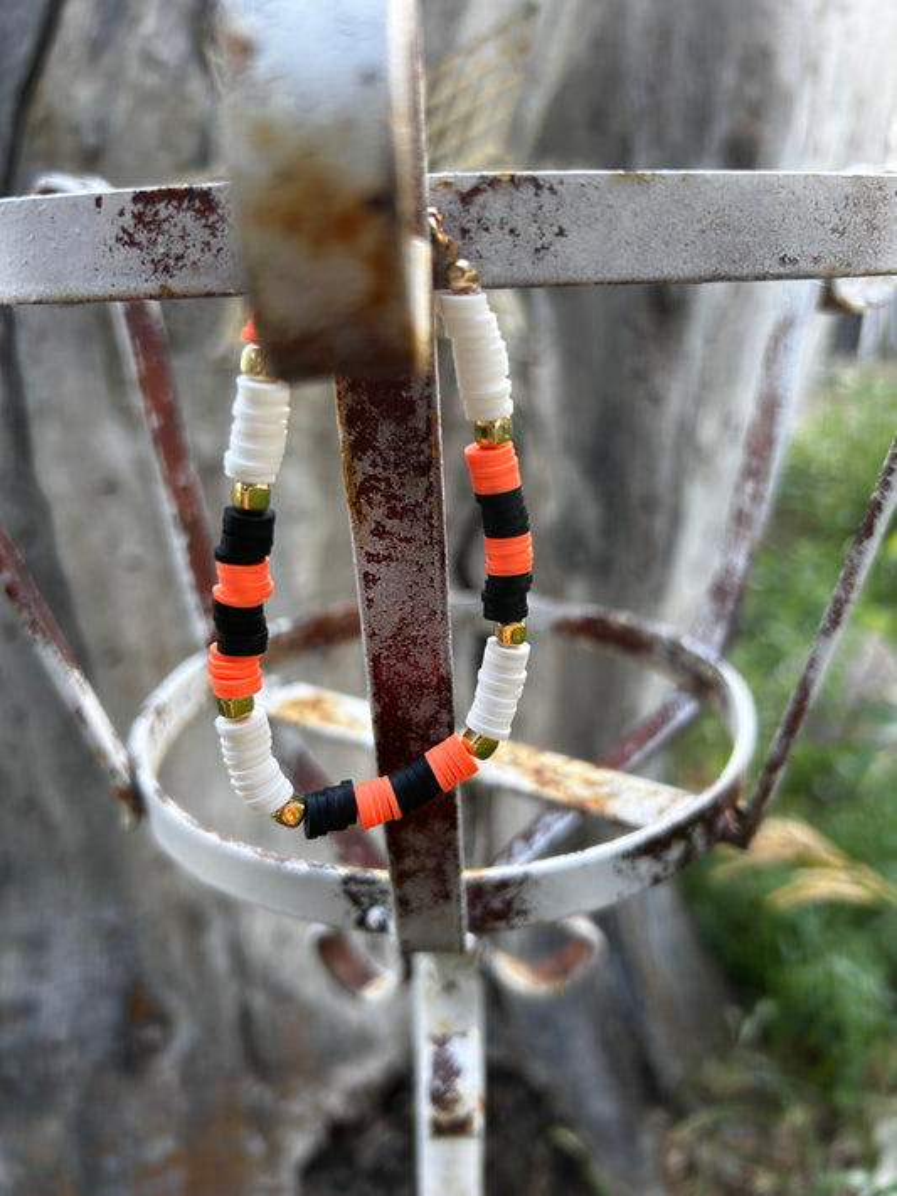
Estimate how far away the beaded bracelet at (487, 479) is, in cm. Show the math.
Opposite edges: (433, 220), (407, 815)
Actual span ≈ 6.6 cm
Apparent span = sqrt((433 - 407)^2 + (815 - 220)^2) = 596 px
Focal length ≈ 1060 px
Depth = focal length * actual span / apparent span = 1060 * 6.6 / 596 = 11.7 cm
